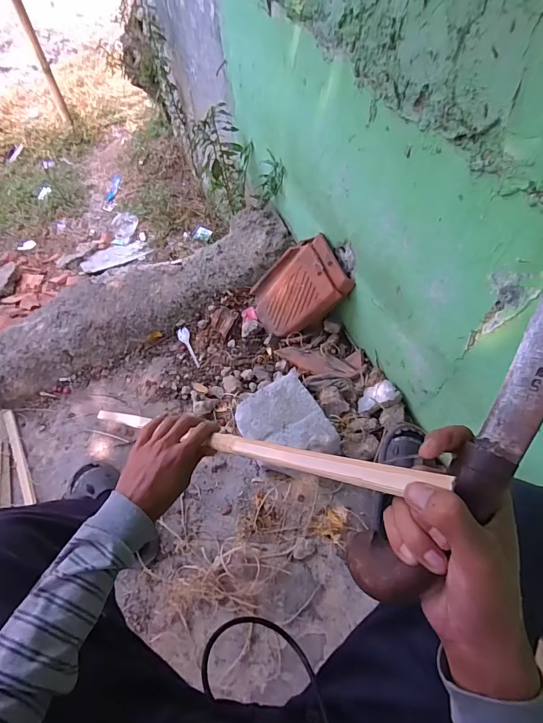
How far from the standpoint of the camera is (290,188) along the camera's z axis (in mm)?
1203

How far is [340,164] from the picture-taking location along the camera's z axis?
88.9 cm

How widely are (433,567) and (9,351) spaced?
126.2 cm

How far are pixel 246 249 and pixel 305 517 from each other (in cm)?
84.8

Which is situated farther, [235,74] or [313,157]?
[235,74]

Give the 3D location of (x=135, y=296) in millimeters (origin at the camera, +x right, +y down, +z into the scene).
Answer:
(-434, -207, 1263)

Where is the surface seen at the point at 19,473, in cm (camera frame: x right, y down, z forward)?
(-66.1, 29.5, 103.5)

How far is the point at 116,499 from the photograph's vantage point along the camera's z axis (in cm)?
45.2

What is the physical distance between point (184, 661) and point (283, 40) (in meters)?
1.375

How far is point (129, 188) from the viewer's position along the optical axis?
2553 millimetres

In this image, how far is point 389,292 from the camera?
0.889 meters

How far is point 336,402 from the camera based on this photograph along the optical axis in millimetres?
1036

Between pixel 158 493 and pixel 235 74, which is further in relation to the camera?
pixel 235 74

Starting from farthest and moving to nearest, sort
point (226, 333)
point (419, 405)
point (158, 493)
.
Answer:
point (226, 333)
point (419, 405)
point (158, 493)

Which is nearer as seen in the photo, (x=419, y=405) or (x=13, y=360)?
(x=419, y=405)

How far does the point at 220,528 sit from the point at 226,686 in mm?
294

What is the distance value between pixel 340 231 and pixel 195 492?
0.756 m

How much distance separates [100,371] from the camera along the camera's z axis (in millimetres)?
1197

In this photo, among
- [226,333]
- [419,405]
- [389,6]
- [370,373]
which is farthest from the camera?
[226,333]

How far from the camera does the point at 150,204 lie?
2.252 meters

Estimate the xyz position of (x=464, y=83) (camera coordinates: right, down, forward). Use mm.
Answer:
(261, -376, 534)

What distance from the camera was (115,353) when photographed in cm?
121.8

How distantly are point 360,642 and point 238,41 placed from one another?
4.791 feet
